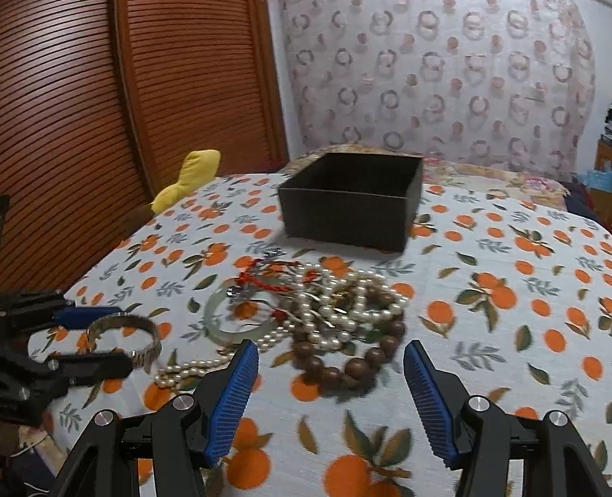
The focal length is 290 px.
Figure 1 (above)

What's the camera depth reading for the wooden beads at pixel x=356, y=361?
0.16 m

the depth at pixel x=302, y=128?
2.32 m

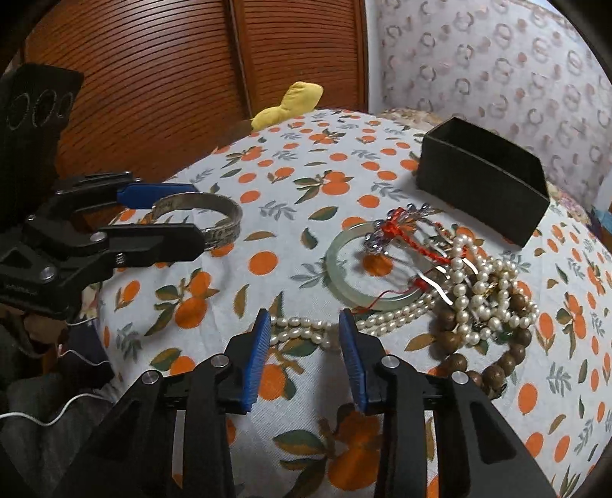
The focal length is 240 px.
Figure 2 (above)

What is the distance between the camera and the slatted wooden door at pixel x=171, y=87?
0.53 m

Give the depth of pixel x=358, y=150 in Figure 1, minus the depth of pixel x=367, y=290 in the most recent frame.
1.28 m

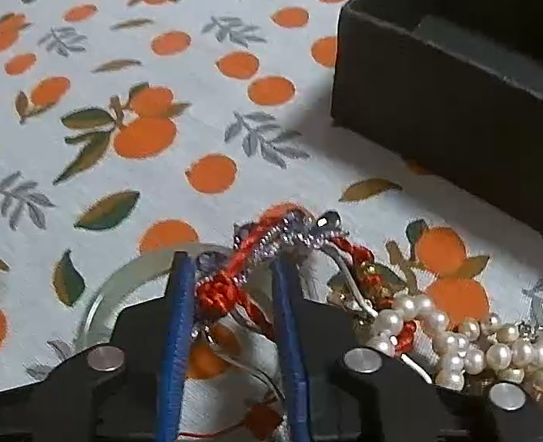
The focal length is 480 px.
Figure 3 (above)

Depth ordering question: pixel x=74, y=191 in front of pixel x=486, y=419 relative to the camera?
no

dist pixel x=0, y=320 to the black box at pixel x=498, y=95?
0.19 m

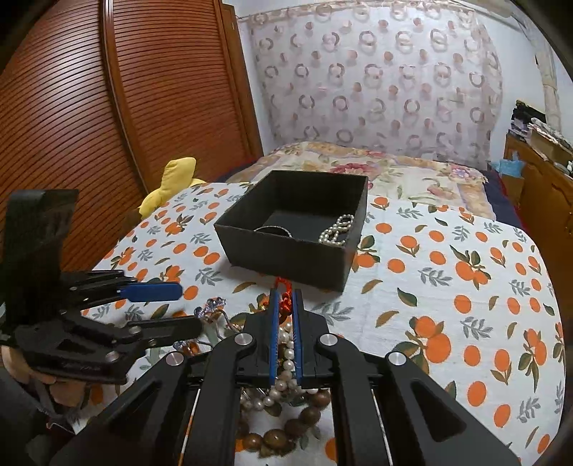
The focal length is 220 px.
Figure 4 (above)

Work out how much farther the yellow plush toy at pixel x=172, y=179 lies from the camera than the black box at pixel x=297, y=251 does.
0.39 m

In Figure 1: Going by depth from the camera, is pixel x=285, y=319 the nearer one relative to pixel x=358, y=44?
yes

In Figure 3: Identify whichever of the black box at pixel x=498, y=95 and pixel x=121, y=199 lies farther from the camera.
pixel x=121, y=199

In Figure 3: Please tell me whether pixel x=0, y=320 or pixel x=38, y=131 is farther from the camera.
pixel x=38, y=131

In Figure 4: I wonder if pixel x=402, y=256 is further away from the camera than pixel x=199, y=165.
no

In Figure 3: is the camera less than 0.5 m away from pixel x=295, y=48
yes

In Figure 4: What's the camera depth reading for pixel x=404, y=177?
0.94 m

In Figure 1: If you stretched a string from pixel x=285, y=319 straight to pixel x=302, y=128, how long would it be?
2.37 m

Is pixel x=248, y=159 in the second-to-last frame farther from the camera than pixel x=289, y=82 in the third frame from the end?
no

